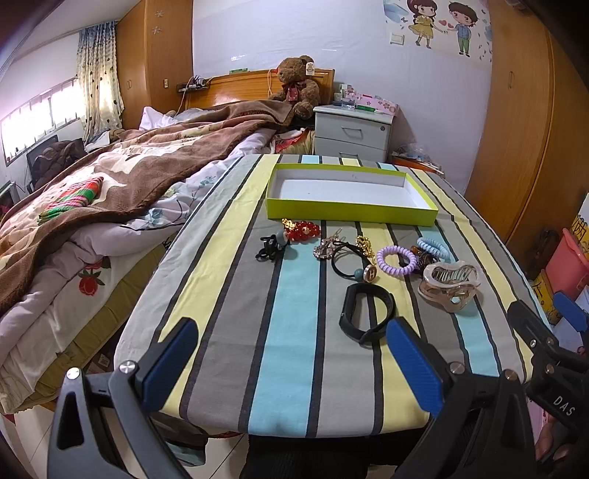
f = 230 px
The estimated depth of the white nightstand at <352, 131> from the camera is 99 cm.
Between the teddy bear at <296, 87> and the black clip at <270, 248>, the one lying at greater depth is the teddy bear.
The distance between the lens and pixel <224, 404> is 15 cm.
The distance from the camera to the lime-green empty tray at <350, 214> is 33 cm.
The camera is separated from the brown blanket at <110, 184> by 57 cm.
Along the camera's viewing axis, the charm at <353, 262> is 27 cm out.
